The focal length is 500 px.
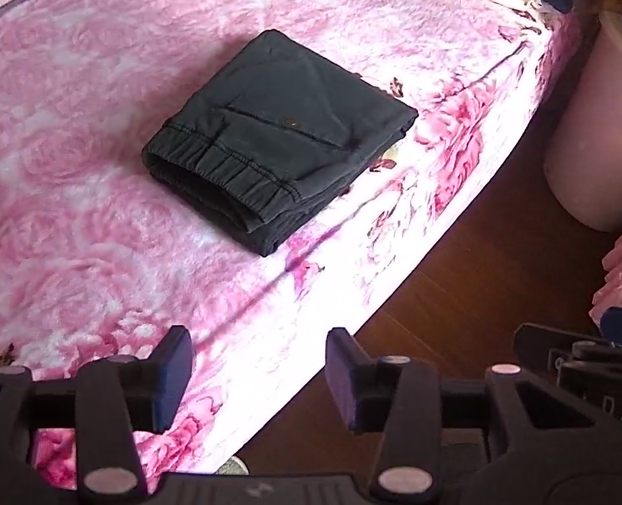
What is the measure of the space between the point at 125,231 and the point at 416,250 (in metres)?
0.514

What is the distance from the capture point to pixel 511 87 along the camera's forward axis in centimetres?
85.5

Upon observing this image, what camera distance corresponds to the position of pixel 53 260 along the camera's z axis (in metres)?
0.498

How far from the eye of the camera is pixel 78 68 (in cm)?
67.8

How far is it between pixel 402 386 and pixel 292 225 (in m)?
0.462

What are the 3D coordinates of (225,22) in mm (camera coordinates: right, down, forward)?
(-139, -386, 779)

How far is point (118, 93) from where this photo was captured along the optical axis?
2.154 ft

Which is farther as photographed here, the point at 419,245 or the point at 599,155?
the point at 599,155

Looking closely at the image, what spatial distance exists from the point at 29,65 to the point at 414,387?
805 mm

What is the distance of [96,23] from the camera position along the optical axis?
0.748m

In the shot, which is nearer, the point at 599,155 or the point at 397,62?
the point at 397,62

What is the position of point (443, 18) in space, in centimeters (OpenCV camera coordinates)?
(25.7, -43.0, 85.1)

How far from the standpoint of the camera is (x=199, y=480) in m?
0.063

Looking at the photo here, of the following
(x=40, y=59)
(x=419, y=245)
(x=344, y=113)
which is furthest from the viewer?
(x=419, y=245)

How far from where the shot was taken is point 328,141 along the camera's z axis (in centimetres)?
55.4

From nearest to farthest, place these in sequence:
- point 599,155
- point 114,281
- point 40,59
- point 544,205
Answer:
point 114,281 < point 40,59 < point 599,155 < point 544,205

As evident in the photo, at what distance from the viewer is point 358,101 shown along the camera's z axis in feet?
2.002

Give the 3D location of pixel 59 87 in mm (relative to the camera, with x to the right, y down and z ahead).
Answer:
(-369, -242, 651)

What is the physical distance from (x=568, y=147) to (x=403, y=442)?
55.33 inches

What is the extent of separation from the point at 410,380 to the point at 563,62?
131.9cm

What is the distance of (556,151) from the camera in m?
1.310

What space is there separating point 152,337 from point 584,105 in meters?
1.195

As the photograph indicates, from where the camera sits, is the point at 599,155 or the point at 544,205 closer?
the point at 599,155
